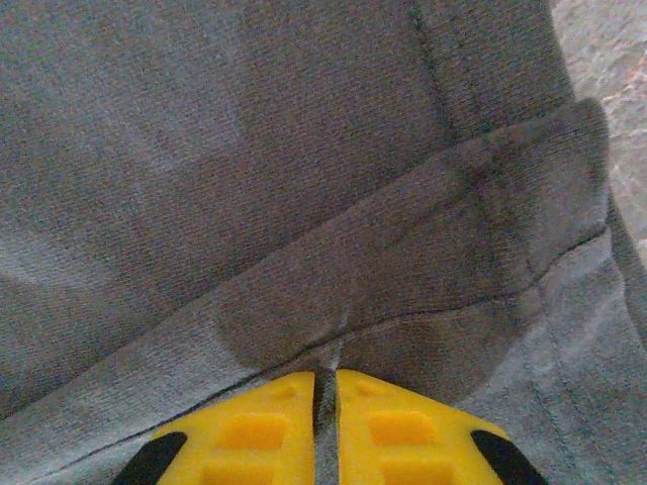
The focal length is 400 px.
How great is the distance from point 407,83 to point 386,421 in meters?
0.065

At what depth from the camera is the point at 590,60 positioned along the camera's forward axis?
0.076 m

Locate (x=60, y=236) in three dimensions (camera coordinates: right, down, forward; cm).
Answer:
(-6.1, -0.1, 9.0)

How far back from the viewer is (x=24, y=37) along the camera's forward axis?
0.080m

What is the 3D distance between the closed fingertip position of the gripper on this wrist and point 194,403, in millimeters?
33

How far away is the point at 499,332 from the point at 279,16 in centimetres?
8.2

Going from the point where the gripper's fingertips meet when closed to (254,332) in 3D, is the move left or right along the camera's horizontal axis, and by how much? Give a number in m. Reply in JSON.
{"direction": "left", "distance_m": 0.017}

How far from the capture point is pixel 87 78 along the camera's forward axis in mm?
82

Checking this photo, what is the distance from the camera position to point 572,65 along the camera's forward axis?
0.251ft

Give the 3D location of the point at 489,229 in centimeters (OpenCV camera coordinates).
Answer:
(3.5, -0.2, 8.5)

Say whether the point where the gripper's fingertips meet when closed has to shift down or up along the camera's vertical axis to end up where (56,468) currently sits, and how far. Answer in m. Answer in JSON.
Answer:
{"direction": "down", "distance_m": 0.022}

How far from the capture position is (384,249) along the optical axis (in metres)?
0.087

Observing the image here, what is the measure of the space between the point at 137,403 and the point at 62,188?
53 millimetres

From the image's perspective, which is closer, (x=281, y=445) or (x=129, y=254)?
(x=281, y=445)

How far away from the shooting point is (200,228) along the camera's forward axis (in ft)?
0.289

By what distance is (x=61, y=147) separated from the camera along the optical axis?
0.085 meters

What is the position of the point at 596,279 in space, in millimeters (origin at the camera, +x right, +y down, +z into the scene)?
(59, 9, 86)

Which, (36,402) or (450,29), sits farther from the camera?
(36,402)

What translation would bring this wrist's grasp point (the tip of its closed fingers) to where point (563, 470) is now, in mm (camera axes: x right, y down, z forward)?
(58, 22, 3)

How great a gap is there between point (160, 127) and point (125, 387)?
0.202 feet

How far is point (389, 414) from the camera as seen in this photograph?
0.230 feet

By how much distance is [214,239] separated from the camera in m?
0.088

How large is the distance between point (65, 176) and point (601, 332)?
12.5 centimetres
